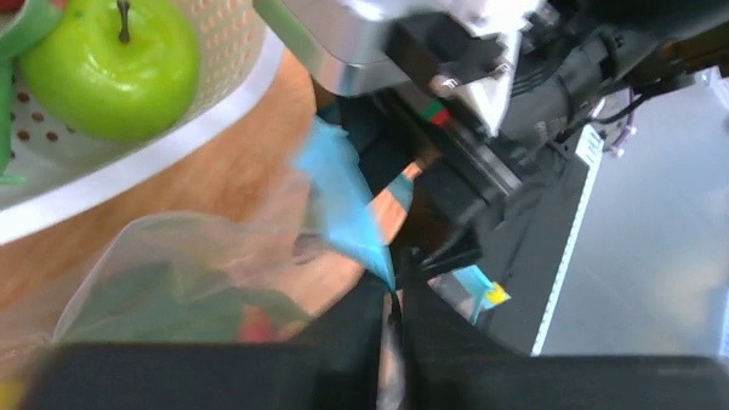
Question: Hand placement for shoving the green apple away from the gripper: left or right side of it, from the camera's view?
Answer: right

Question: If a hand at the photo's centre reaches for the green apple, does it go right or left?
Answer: left

